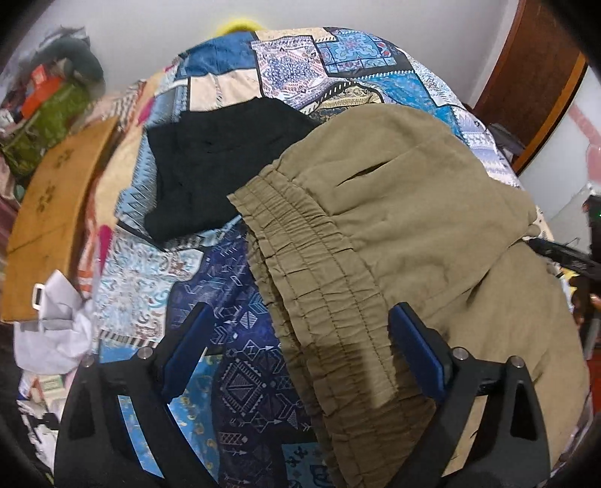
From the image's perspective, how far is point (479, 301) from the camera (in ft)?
0.354

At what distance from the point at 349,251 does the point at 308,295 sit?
0.034m

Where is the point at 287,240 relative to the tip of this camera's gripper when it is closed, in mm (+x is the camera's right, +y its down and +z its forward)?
(-8, -36, 10)

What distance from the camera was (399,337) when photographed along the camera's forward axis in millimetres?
91

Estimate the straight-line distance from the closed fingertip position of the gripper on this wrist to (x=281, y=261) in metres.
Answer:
0.026

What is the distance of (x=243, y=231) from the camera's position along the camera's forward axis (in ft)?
0.694

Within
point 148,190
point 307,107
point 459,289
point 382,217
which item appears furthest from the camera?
point 307,107

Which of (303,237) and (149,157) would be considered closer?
(303,237)

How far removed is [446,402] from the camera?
4.4 cm

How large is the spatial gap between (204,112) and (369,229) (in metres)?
0.377

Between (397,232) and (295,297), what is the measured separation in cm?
7.2

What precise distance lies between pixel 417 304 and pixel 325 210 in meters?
0.083

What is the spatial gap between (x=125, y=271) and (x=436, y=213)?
0.314 m

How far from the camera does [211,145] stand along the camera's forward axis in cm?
31.0

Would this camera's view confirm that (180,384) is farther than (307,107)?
No

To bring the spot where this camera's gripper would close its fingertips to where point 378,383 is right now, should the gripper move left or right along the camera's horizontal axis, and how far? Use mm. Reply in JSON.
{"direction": "right", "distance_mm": 35}

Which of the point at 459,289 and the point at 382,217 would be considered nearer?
the point at 459,289

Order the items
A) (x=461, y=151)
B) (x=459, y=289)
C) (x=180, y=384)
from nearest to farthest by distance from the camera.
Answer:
(x=180, y=384) → (x=459, y=289) → (x=461, y=151)

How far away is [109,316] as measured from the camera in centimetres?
18.1

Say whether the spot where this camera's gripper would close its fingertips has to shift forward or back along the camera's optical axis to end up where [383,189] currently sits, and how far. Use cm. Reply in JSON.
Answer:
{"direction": "forward", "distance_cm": 2.4}

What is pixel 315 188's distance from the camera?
161 millimetres

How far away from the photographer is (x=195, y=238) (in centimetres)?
24.8

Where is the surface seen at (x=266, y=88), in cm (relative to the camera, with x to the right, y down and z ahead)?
(-7.8, -33.6, 41.9)

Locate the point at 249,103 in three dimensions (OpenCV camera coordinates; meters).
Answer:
(-0.098, -0.259, 0.369)

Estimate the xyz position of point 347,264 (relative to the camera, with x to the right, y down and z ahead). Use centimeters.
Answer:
(2.5, 1.2, 12.3)

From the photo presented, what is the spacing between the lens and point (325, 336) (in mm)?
104

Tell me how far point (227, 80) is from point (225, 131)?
19.8 centimetres
